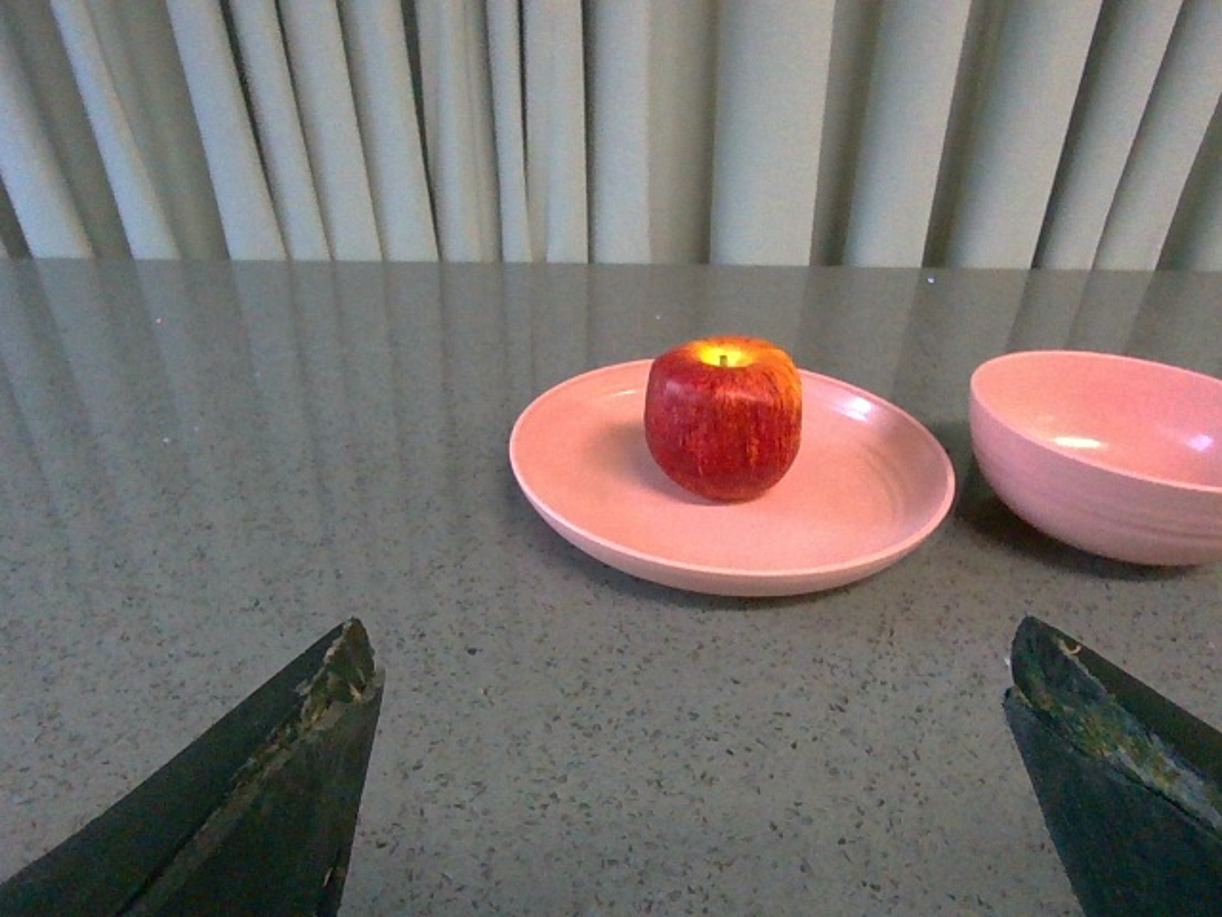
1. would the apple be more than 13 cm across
no
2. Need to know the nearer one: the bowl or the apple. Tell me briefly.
Going with the apple.
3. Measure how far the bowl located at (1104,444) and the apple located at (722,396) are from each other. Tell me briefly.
Just about 21.3 cm.
